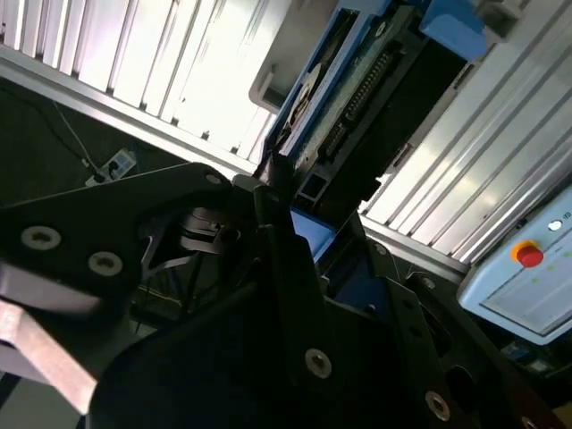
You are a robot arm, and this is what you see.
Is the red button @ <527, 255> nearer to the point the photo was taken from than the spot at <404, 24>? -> No.
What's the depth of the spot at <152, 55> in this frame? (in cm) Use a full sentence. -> The depth of the spot at <152, 55> is 39.5 cm.
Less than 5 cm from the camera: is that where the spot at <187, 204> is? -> No.
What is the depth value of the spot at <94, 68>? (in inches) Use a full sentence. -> From the viewpoint of this photo, the spot at <94, 68> is 15.8 in away.
